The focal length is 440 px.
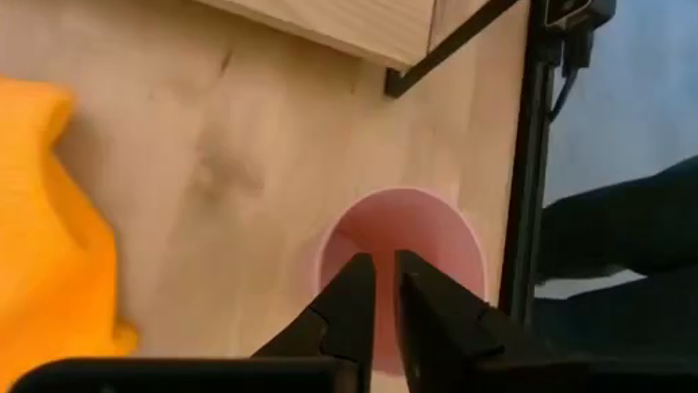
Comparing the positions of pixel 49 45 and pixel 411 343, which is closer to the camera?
pixel 411 343

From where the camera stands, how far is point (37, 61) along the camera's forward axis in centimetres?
23.5

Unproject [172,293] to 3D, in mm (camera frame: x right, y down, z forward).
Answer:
(-99, 55, 241)

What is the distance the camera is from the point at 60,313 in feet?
0.647

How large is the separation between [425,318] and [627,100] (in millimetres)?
1549

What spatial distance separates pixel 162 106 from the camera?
25.5 cm

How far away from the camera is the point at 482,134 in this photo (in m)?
0.335

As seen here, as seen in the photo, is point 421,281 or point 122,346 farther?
point 122,346

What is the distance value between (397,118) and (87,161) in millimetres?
198

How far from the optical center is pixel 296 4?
0.255m

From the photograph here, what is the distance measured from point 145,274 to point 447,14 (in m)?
0.280

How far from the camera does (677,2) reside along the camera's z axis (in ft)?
4.938

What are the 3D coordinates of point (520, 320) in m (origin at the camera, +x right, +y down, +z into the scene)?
(0.123, 0.089, 0.318)

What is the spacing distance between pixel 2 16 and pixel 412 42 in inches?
9.31

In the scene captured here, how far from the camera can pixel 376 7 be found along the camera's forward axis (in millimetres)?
273

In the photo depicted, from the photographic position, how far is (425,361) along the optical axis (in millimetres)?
71

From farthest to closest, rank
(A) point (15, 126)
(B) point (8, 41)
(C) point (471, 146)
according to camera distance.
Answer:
(C) point (471, 146) → (B) point (8, 41) → (A) point (15, 126)

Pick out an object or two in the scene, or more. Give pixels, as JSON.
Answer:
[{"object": "pink cup", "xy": [416, 224]}]
